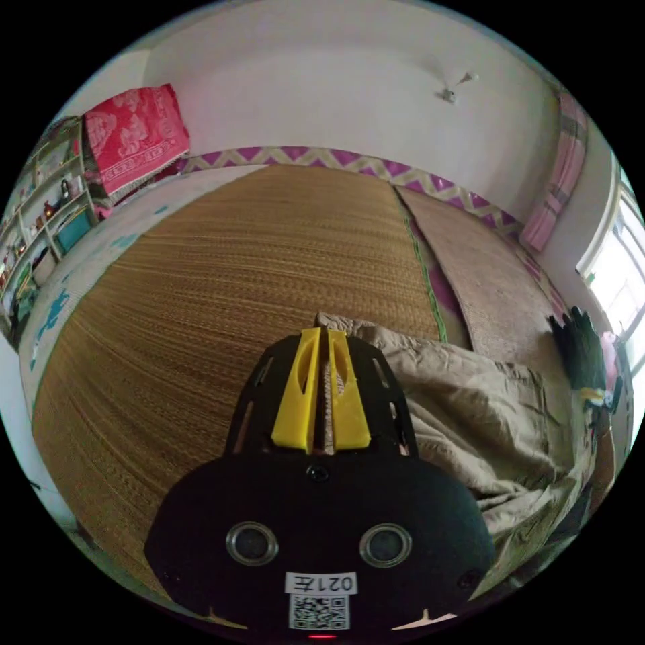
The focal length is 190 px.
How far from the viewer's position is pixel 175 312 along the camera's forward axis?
0.300 m

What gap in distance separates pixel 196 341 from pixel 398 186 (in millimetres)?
1708

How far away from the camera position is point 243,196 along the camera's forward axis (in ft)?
2.208

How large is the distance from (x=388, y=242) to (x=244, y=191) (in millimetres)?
726

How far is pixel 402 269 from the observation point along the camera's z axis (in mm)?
465

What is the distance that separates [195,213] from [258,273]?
21.23 inches

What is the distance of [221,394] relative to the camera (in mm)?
234

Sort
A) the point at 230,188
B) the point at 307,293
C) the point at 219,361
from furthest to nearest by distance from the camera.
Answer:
the point at 230,188 > the point at 307,293 > the point at 219,361

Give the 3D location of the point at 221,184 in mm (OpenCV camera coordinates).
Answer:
(-620, -844, 815)

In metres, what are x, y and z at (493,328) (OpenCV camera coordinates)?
(0.462, 0.002, 0.402)

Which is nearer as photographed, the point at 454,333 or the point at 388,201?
the point at 454,333

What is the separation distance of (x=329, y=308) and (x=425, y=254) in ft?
1.488

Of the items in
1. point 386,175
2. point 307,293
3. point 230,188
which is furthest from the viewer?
point 386,175

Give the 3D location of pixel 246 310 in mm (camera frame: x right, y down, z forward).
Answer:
(-145, -31, 323)

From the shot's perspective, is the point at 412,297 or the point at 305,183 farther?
the point at 305,183

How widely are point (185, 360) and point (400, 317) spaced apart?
0.400m

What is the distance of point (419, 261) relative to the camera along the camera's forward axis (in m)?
0.506

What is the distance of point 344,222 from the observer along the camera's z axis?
583mm

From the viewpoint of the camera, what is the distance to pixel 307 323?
32.1 cm

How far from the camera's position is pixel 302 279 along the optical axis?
0.388 m

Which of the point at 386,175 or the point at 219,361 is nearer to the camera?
the point at 219,361

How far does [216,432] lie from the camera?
0.203 metres

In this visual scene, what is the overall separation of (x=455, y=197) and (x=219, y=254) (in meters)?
2.000
